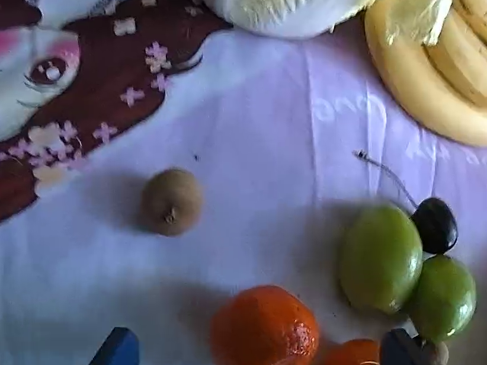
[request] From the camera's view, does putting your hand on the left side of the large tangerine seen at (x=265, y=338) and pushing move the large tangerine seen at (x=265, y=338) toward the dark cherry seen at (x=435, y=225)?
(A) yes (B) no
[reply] A
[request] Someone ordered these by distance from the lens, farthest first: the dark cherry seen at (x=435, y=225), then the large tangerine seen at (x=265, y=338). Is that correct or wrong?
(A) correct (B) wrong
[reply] A
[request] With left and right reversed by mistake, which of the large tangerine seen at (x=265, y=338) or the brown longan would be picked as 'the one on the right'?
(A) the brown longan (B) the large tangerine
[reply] A
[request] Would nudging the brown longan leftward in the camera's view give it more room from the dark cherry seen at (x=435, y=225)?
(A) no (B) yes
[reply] B
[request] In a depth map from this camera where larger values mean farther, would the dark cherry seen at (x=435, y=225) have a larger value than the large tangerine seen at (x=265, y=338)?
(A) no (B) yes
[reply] B
